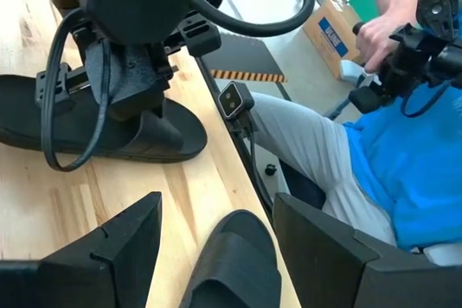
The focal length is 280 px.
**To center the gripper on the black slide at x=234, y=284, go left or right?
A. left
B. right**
B

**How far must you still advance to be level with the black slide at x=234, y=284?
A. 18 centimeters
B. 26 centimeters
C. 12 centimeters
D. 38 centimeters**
C

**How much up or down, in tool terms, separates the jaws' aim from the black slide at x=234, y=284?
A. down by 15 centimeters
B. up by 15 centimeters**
A

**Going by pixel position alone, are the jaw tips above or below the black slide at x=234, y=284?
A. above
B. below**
A

